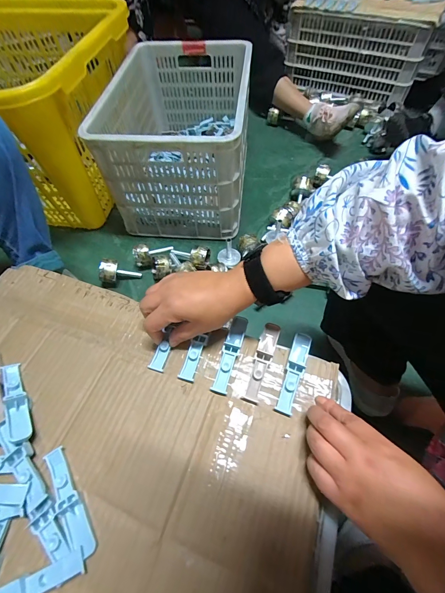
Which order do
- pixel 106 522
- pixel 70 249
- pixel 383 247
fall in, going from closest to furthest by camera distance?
pixel 383 247 → pixel 106 522 → pixel 70 249

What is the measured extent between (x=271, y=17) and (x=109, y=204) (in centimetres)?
116.1

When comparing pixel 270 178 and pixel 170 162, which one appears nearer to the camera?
pixel 170 162

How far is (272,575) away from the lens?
0.24 m

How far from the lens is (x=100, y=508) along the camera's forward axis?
27.1 cm

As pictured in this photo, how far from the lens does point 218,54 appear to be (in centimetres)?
87.1

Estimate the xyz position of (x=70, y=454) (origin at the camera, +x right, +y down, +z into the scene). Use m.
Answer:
(-0.161, 0.168, 0.294)

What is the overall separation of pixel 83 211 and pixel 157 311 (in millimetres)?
647

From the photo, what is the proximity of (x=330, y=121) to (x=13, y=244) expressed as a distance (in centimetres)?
100.2

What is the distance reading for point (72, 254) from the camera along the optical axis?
0.84 meters

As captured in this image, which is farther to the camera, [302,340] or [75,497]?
[302,340]

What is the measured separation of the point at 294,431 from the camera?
1.000ft

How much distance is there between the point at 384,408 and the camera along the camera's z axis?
1.741ft

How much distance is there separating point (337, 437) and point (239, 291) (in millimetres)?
167

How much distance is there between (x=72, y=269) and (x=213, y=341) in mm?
646

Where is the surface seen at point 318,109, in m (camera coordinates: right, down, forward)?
(0.339, -0.658, 0.976)

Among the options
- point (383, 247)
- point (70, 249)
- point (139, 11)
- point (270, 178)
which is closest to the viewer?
point (383, 247)

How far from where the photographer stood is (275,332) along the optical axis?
14.11 inches

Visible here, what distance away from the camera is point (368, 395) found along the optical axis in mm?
539

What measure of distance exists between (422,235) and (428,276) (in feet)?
0.16

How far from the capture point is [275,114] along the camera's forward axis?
1.14 meters

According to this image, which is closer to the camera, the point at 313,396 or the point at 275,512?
the point at 275,512

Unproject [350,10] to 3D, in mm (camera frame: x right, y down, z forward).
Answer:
(455, -1013, 986)
